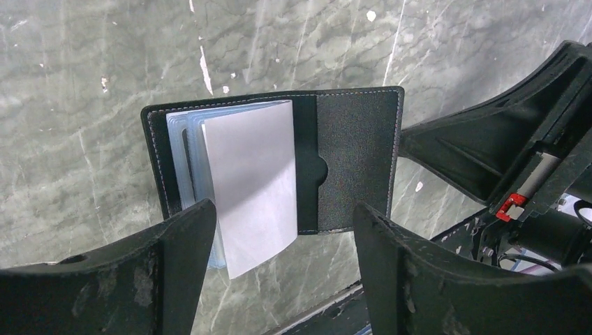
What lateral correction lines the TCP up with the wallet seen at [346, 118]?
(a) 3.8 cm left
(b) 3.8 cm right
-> b
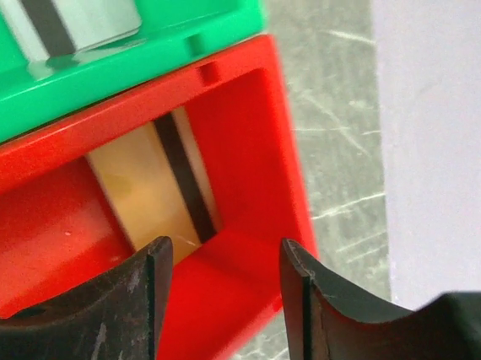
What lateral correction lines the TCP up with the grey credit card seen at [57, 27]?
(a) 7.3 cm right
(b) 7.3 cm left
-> b
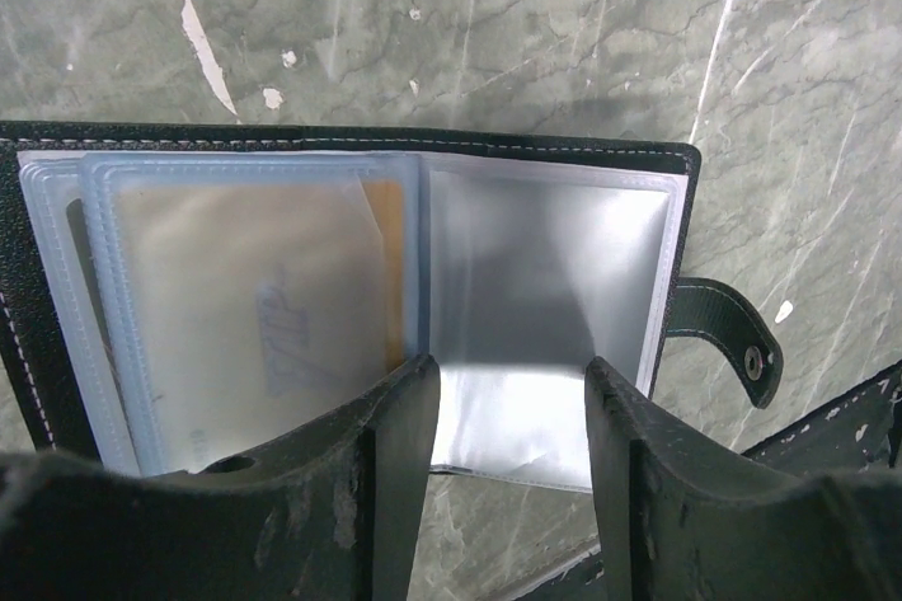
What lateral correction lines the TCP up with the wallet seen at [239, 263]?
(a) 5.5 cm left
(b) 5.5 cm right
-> a
